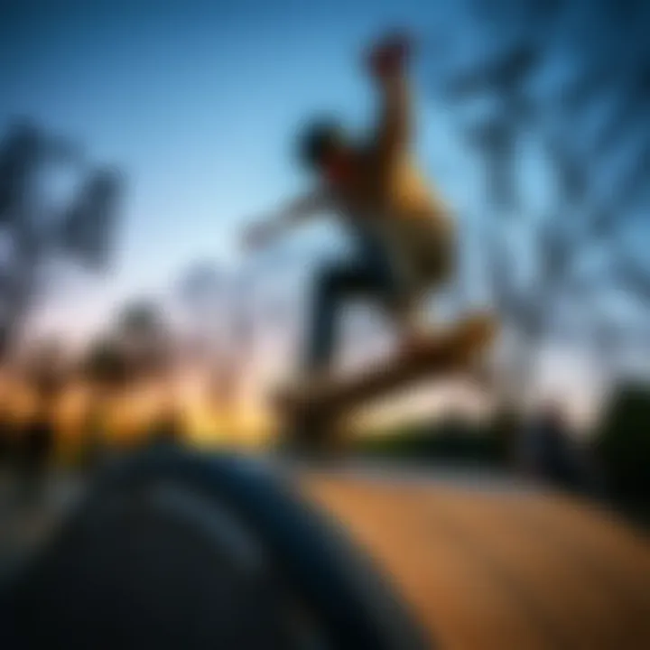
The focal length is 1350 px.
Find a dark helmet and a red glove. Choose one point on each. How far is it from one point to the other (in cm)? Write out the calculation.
Dark helmet: pixel (319, 141), depth ~ 472.8 cm
Red glove: pixel (389, 55), depth ~ 480.1 cm
Gap across the image ~ 40.3 cm
Depth gap = 480.1 - 472.8 = 7.3 cm
Distance = sqrt(gap across the image**2 + depth gap**2) = sqrt(40.3**2 + 7.3**2) = 41.0 cm
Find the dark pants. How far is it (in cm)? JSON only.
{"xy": [346, 287], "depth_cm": 463.3}
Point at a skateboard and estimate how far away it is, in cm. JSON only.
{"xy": [378, 379], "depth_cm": 449.5}
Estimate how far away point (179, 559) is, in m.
3.967
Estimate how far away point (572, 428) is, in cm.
473.6
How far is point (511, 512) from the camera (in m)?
4.371
